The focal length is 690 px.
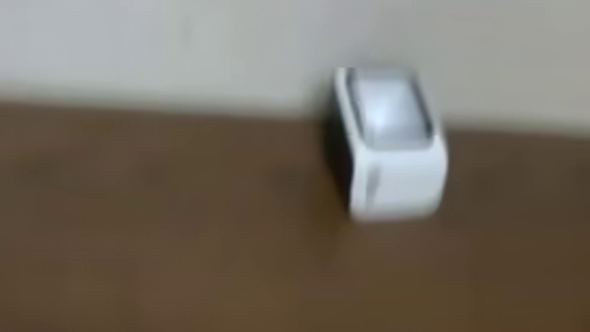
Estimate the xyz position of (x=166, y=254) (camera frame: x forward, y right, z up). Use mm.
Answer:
(521, -89, -64)

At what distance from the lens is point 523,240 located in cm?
59.9

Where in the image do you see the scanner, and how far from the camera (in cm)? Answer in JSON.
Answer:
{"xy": [388, 140], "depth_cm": 57.2}

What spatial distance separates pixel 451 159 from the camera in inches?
26.68

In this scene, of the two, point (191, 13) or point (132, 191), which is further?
point (191, 13)

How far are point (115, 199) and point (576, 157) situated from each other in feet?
1.561

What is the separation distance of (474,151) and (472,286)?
198mm

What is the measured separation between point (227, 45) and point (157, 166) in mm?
129

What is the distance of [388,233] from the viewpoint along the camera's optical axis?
1.892ft

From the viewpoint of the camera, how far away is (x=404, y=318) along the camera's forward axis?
0.507 metres

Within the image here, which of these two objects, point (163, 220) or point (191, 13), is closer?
point (163, 220)

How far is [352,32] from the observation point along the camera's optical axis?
0.654 meters

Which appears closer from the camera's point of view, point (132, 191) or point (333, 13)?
point (132, 191)

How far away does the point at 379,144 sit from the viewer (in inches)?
22.27

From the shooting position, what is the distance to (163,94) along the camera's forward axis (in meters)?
0.668

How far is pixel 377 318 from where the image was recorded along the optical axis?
50.4 centimetres

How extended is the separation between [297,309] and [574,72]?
42.9 centimetres

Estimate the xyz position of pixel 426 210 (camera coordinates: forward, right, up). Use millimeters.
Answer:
(603, 117, -40)
